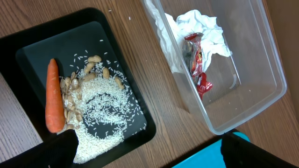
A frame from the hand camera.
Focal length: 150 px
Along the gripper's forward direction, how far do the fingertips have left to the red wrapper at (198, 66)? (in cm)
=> Around 21.4 cm
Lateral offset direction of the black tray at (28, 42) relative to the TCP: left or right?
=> Left
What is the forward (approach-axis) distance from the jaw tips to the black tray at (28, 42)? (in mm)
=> Around 203 mm
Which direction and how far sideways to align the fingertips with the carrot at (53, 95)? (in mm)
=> 172 mm left
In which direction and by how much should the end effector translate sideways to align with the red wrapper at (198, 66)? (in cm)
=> 9.6 cm right
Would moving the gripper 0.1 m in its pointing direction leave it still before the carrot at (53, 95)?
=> Yep
